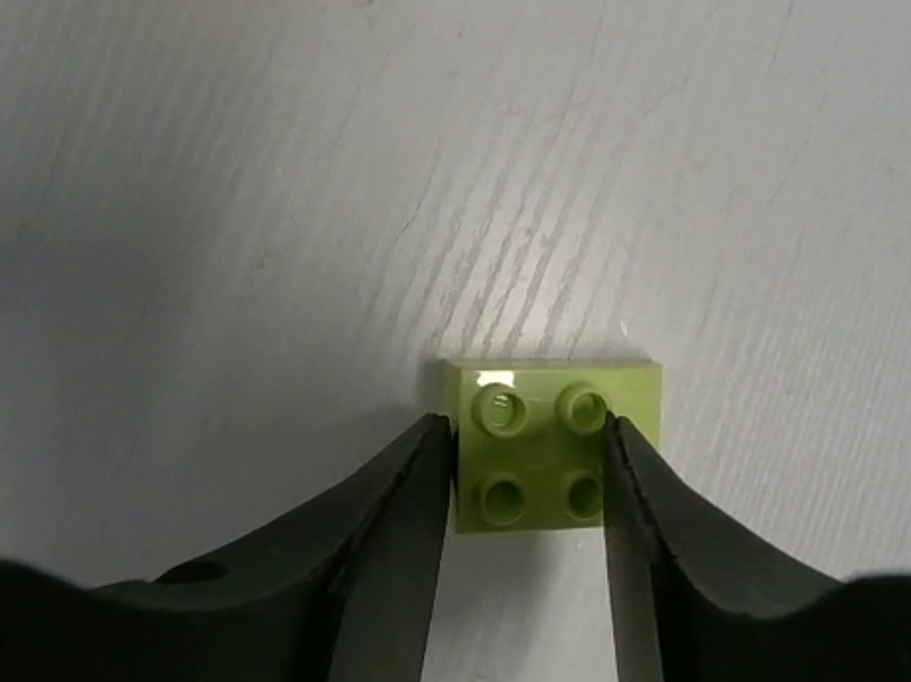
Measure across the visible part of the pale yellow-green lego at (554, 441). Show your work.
Physical size ≈ 3.2 cm
Endpoints: (554, 361), (554, 529)
Apparent size = 529 - 361 = 168 px
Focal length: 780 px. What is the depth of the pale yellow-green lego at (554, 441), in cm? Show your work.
Distance = focal length × physical size / apparent size = 780 × 3.2 / 168 = 14.9 cm
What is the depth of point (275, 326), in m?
0.148
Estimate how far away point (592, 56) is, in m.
0.162
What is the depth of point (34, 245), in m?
0.135
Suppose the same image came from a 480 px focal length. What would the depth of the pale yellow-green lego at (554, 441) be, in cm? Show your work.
Distance = focal length × physical size / apparent size = 480 × 3.2 / 168 = 9.1 cm
